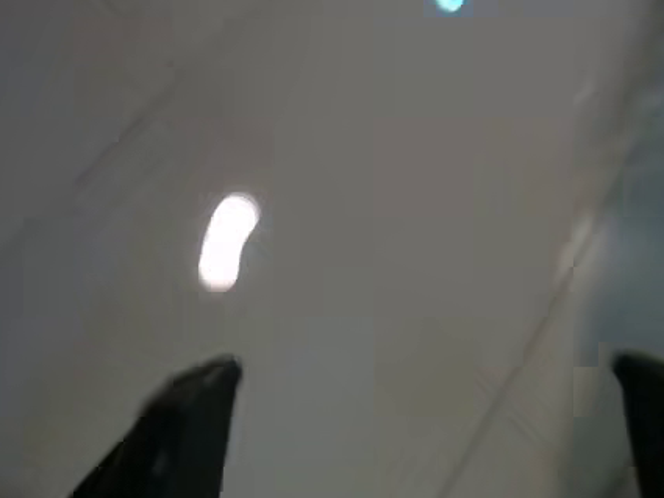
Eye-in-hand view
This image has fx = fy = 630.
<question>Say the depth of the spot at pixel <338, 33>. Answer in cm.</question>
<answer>86.5 centimetres</answer>
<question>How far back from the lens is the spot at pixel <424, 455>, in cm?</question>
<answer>82.3 centimetres</answer>
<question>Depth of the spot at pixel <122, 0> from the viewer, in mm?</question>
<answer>848 millimetres</answer>
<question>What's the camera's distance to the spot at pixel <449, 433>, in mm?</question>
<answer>842 millimetres</answer>
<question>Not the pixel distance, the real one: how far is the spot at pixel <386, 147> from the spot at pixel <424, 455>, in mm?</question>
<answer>414 millimetres</answer>
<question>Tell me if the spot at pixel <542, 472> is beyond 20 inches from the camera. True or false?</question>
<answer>true</answer>
